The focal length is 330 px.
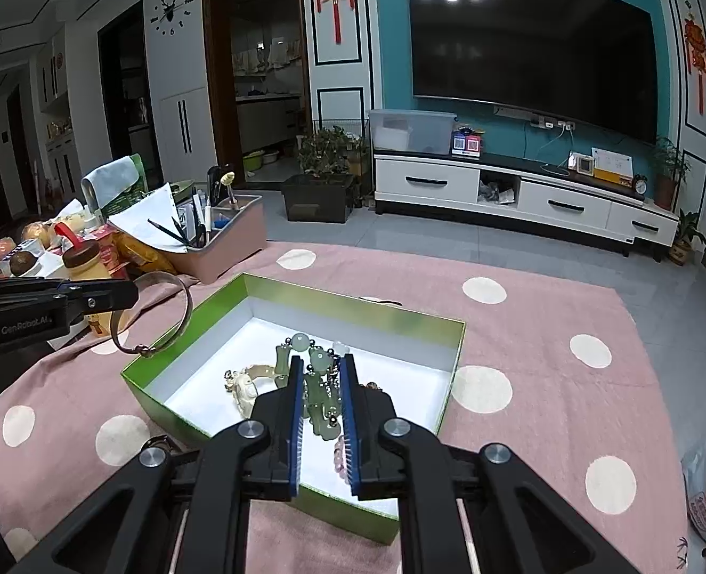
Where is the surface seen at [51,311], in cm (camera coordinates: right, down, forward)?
(-13.5, 1.2, 10.1)

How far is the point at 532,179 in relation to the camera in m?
1.526

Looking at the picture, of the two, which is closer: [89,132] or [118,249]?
[118,249]

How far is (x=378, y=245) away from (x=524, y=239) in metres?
0.858

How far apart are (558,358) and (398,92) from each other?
1.950 m

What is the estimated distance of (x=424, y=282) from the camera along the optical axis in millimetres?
511

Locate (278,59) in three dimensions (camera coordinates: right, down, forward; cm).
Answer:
(-86.2, -284.5, 330.7)

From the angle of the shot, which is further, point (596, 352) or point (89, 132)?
point (89, 132)

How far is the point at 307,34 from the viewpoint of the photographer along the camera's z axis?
1.696 metres

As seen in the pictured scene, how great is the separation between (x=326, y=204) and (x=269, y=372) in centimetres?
158.7

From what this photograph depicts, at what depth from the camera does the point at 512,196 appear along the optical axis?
167.9 centimetres

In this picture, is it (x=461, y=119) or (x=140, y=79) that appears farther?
(x=140, y=79)

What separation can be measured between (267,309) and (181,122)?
2825 millimetres

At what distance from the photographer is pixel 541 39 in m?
1.253

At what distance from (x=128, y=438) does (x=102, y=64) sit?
416.0cm

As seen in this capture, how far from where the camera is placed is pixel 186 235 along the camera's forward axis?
1.727 ft

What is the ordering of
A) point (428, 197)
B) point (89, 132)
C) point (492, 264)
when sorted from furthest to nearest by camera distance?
point (89, 132) → point (428, 197) → point (492, 264)

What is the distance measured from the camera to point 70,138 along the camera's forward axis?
2320 mm

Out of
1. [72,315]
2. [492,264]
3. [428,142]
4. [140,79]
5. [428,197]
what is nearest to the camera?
[72,315]

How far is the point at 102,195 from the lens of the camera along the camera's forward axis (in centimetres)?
50.7

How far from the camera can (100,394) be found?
11.85 inches

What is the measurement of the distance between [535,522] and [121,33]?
4.630 m

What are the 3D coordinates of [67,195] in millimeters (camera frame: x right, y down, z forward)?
(-3496, -1132, 2795)
